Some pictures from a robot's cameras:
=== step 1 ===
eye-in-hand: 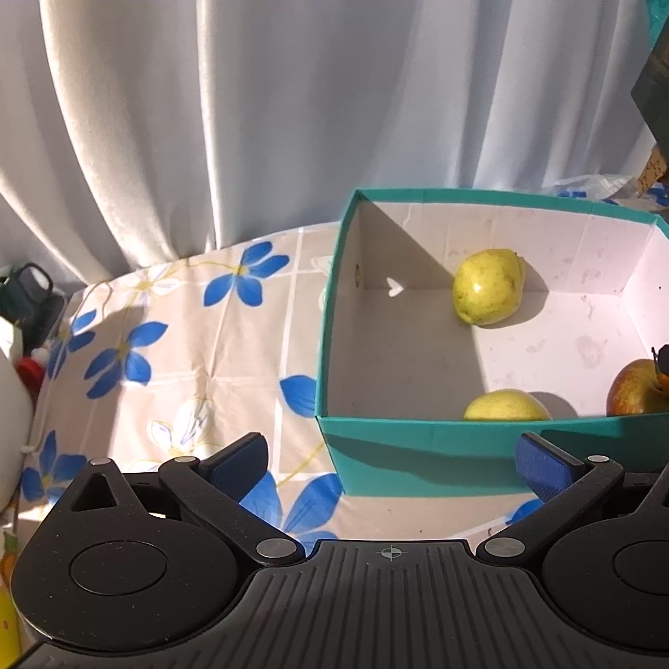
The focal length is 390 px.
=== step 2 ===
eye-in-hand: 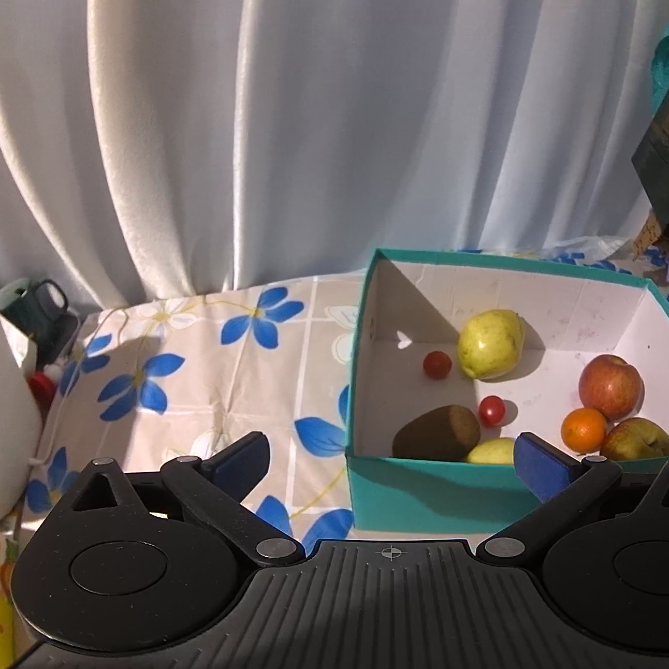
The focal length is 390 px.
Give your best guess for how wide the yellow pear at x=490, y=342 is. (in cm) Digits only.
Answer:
6.2
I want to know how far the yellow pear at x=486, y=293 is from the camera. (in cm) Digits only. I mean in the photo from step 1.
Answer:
30.2
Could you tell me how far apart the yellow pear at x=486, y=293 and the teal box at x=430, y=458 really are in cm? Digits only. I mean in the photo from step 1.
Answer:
16.0
